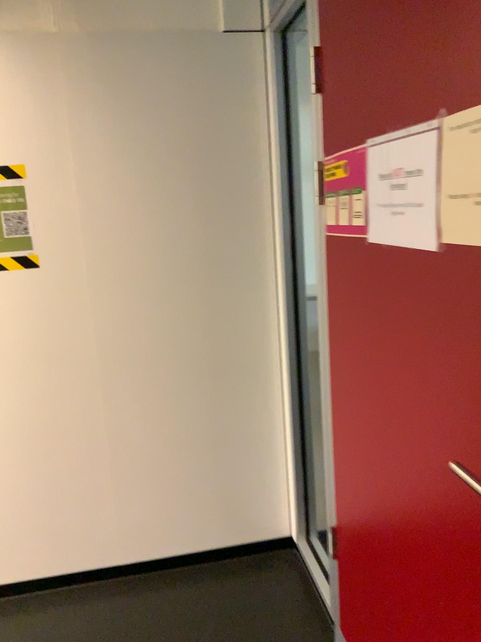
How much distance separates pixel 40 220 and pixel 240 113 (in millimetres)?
843

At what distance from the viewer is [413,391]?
1.11 m

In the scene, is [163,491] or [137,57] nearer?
[137,57]

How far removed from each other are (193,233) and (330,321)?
71cm

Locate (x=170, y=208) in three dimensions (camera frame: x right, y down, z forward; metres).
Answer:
(-0.26, -0.40, 2.03)

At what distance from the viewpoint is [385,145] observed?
1.13 m

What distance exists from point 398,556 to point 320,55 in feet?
4.28

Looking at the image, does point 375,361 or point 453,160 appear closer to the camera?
point 453,160

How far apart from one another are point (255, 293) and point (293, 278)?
0.17m

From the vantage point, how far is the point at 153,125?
1.97 m

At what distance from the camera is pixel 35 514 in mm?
2139

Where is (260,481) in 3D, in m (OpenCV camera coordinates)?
(0.09, 0.71, 2.29)

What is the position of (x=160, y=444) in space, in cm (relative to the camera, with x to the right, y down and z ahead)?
(-32, 53, 218)

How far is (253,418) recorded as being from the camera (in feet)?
7.34

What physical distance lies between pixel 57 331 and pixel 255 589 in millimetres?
1298

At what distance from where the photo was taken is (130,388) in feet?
6.95

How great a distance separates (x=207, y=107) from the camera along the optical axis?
200 cm

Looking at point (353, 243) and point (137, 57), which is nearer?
point (353, 243)

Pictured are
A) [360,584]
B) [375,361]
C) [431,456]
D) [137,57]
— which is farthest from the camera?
[137,57]

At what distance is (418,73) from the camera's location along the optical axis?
973 millimetres

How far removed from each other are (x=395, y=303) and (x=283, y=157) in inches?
40.6

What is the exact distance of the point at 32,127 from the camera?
1902 mm

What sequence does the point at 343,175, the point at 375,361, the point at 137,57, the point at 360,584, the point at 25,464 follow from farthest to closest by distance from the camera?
the point at 25,464 > the point at 137,57 > the point at 360,584 > the point at 343,175 > the point at 375,361
